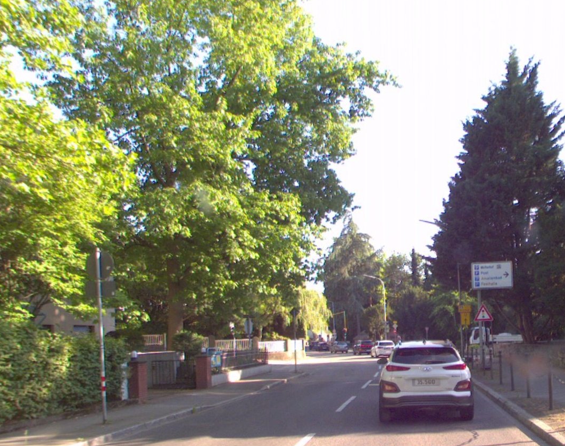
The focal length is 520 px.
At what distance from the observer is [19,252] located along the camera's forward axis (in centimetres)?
1311

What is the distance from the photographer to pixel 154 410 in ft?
42.8

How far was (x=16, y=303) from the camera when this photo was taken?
1213 cm

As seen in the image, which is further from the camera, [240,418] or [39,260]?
[39,260]

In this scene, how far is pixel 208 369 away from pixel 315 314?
2484cm

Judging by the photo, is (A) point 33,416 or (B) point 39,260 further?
(B) point 39,260

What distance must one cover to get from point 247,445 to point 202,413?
5.40 meters

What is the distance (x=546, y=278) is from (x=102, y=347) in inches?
664

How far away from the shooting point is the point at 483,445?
643 cm

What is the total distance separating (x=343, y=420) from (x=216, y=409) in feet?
16.5

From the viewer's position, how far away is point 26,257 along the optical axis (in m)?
13.8

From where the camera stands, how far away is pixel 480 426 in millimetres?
8007

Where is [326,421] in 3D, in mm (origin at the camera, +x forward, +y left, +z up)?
(9538, -817, -3718)

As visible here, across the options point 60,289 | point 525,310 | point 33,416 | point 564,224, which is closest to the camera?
point 33,416

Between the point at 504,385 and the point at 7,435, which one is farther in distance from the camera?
the point at 504,385

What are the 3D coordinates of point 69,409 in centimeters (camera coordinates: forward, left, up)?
(1256, 471, -421)

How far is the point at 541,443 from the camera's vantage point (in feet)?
20.9

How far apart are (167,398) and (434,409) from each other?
985 centimetres

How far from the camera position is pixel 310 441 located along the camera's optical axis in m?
7.66

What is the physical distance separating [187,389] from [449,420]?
41.3ft

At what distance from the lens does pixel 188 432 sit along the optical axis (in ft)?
31.7

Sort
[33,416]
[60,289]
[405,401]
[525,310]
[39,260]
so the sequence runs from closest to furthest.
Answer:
[405,401] → [33,416] → [60,289] → [39,260] → [525,310]

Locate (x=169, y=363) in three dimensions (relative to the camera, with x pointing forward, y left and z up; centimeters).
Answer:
(1953, 394, -504)
